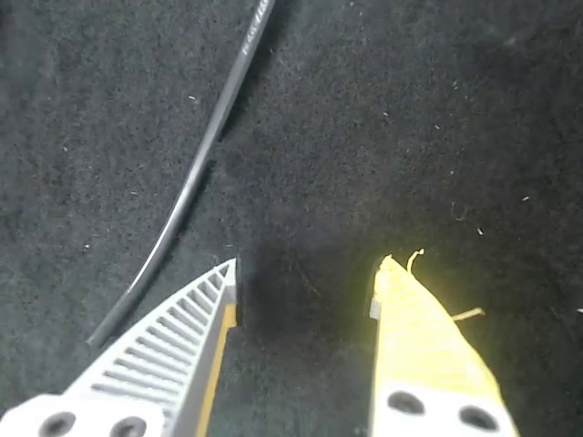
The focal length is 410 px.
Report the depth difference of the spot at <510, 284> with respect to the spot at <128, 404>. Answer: Measured from the camera, the spot at <510, 284> sits behind the spot at <128, 404> by 5.8 cm.
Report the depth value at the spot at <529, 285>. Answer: The camera sees the spot at <529, 285> at a depth of 13.0 cm.
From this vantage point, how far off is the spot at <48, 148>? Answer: The distance from the camera to the spot at <48, 148> is 14.7 cm.
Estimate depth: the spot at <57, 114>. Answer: The image puts the spot at <57, 114> at a depth of 14.6 cm.
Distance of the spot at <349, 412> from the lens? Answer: The spot at <349, 412> sits 13.9 cm from the camera.
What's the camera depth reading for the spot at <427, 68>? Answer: The distance between the lens and the spot at <427, 68> is 13.3 cm.
